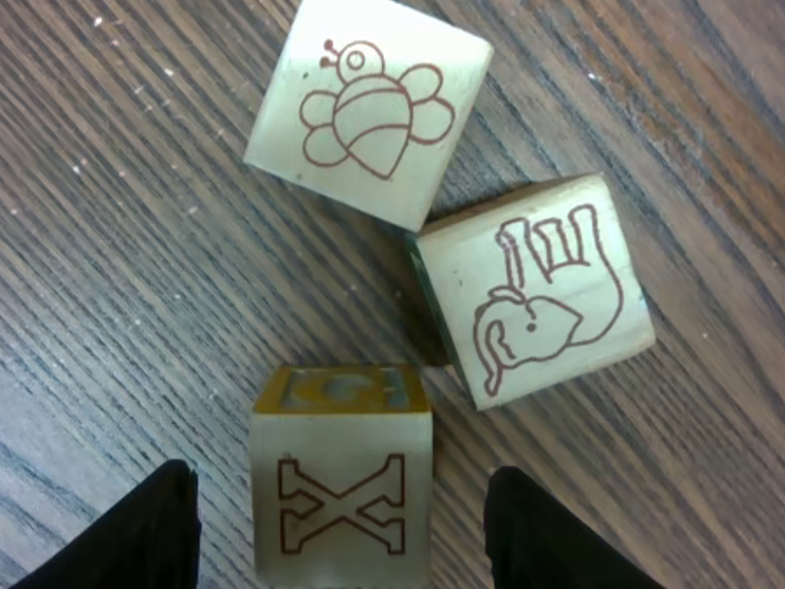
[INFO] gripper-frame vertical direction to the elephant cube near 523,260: up
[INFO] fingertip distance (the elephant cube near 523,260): 4.7 cm
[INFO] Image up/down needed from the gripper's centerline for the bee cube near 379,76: up
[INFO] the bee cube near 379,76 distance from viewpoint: 8.4 cm
